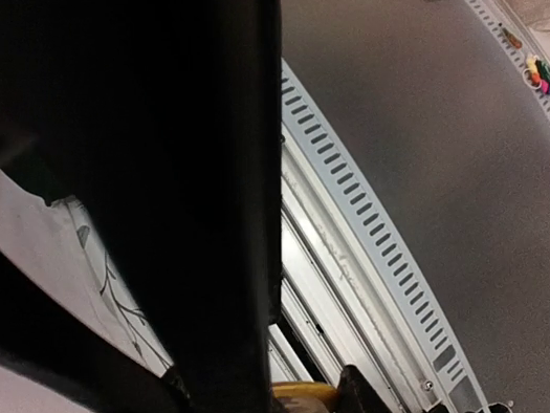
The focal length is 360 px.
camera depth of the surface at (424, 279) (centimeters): 31.8
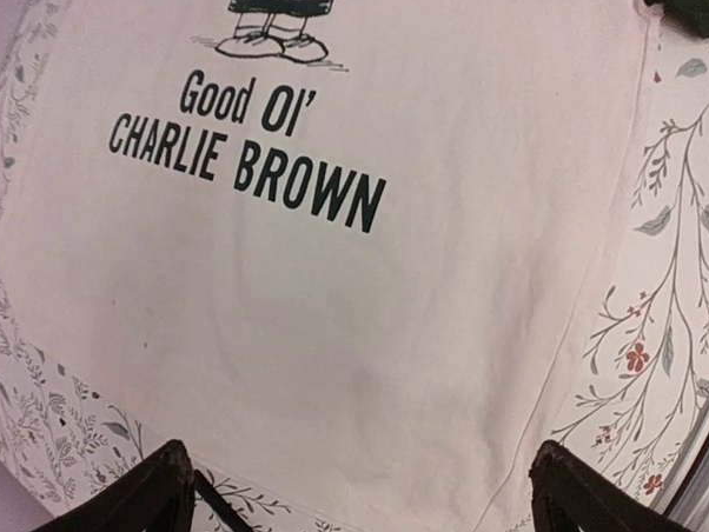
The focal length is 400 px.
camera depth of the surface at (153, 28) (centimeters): 24.2
